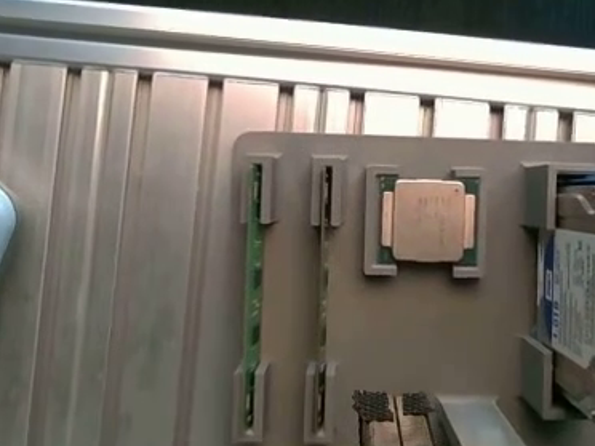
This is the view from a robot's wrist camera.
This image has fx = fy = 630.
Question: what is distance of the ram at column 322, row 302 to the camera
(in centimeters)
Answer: 33.7 cm

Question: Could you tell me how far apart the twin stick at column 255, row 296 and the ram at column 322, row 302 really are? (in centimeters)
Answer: 3.5 cm

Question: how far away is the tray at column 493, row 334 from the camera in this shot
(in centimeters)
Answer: 34.4 cm

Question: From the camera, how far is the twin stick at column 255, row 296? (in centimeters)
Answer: 33.8 cm

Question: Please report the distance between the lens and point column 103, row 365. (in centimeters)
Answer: 36.7 cm

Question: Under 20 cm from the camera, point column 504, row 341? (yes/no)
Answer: No

